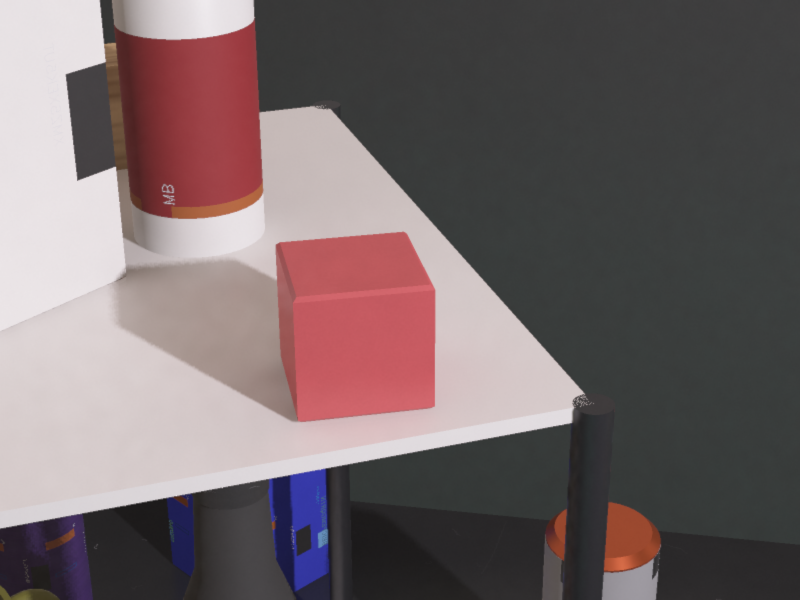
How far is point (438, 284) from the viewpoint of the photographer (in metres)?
0.506

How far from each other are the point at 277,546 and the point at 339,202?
320 mm

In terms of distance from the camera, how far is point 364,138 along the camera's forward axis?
1.178m

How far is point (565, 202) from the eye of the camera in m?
1.172

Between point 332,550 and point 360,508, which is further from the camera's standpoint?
point 360,508

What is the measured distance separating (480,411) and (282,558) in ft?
1.432

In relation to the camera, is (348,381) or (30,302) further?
(30,302)

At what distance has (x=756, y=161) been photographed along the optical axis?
3.704ft

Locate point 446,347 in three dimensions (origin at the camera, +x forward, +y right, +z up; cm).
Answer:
(46.5, 1.5, -1.5)

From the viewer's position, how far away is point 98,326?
47.9cm

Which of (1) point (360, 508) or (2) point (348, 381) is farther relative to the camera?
(1) point (360, 508)

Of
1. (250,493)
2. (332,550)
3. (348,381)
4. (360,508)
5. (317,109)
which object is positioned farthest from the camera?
(360,508)

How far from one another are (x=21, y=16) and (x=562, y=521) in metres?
0.361

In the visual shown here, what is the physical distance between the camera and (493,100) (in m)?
1.145

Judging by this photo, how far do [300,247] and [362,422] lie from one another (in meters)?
0.055

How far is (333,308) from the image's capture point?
410 mm

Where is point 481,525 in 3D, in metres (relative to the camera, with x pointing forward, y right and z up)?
(0.918, 0.051, -0.140)

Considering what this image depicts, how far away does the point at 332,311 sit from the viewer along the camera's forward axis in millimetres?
410

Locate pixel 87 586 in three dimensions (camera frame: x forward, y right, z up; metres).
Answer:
(0.823, -0.174, -0.159)

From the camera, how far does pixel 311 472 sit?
32.88 inches

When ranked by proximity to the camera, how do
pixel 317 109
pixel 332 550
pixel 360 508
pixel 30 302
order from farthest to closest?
pixel 360 508
pixel 332 550
pixel 317 109
pixel 30 302

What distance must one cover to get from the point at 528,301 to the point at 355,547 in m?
0.375

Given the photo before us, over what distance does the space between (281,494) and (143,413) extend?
1.314ft
